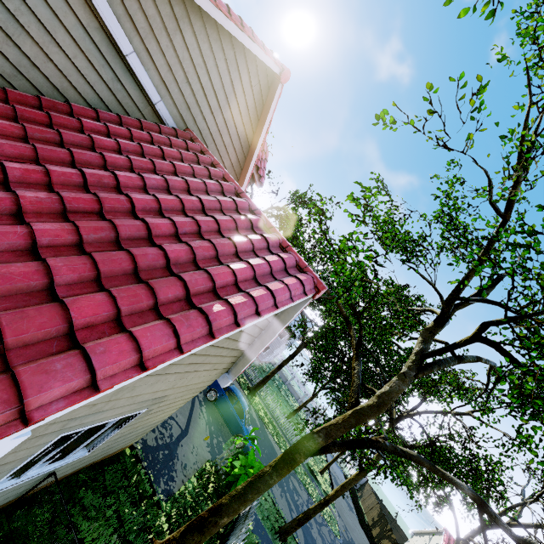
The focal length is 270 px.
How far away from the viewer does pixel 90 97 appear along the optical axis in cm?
518

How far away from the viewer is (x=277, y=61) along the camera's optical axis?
667 cm

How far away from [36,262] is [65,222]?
0.77 m

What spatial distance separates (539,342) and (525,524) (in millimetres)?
30317

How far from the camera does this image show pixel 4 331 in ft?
7.34

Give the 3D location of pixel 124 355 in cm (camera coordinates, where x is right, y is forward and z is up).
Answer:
(-141, 260, -80)

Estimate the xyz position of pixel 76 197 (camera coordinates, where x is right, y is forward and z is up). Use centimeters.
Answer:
(-255, 355, 97)

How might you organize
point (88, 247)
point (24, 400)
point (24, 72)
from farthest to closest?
1. point (24, 72)
2. point (88, 247)
3. point (24, 400)

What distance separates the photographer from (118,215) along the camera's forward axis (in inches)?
152

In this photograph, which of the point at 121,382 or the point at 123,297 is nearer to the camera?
the point at 121,382

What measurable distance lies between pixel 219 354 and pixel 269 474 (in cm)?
299

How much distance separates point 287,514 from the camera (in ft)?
47.8

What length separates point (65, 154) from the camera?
4.01m

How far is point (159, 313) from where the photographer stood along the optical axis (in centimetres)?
319

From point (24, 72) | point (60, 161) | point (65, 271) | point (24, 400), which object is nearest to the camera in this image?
point (24, 400)

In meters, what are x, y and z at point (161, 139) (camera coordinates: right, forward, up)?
(-2.36, 5.78, 2.81)

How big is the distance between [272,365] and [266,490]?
42.7 metres

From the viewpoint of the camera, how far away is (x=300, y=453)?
6.08 metres

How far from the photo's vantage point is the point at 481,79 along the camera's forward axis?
3.96 m

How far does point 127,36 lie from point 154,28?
509 millimetres

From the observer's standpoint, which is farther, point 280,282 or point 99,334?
point 280,282

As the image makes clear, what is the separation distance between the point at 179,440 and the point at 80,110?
10.5 metres

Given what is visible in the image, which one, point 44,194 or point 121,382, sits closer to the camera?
point 121,382
